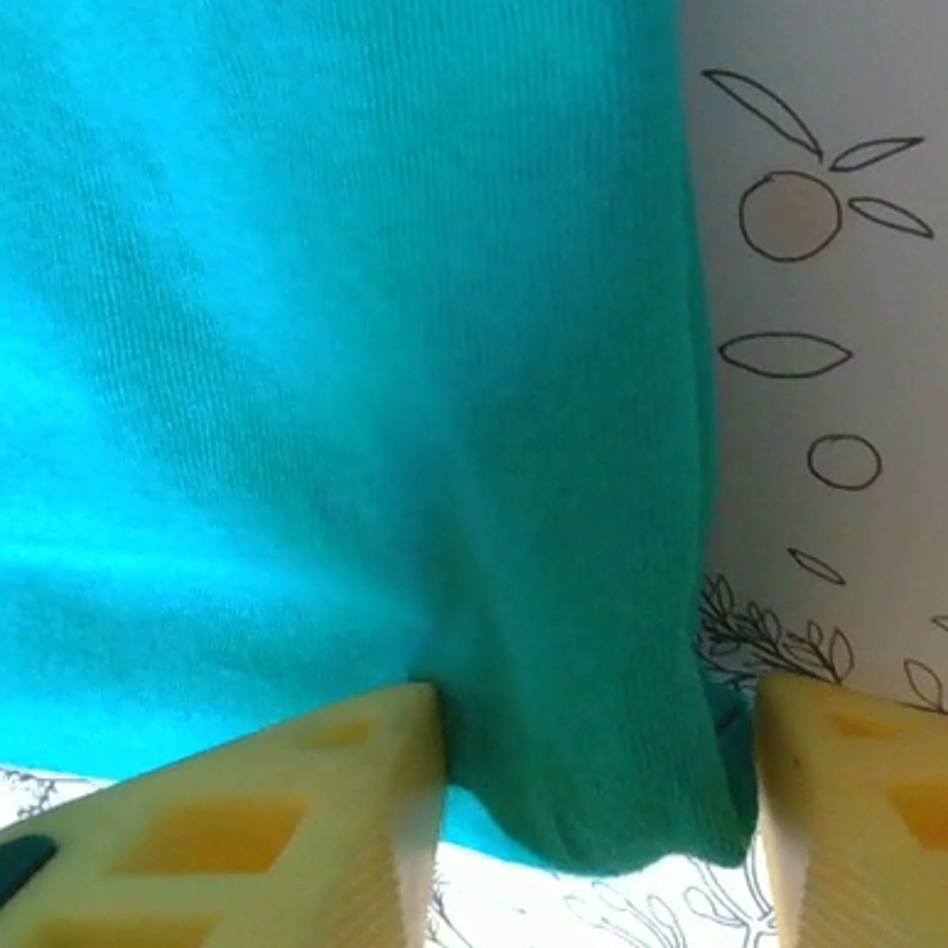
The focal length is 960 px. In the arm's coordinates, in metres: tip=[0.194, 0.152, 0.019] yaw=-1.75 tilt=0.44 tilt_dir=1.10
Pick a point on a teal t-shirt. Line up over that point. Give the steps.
Teal t-shirt: pixel (249, 315)
Spot straight below the gripper: (599, 722)
Gap right in the image: about -0.042 m
Gap up in the image: about 0.036 m
Image right, in the arm's axes = (cos(yaw), sin(yaw)) = (cos(-1.75), sin(-1.75)) = (-0.178, -0.984)
Image up, in the arm's axes = (-sin(yaw), cos(yaw)) = (0.984, -0.178)
Move = gap right * image right + gap up * image up = -0.042 * (-0.178, -0.984) + 0.036 * (0.984, -0.178) = (0.043, 0.035) m
New position = tip + move = (0.194, 0.152) + (0.043, 0.035) = (0.237, 0.187) m
Distance to move = sqrt(0.043^2 + 0.035^2) = 0.055 m
Lined up already (within 0.02 m)? 0.055 >= 0.02, so no
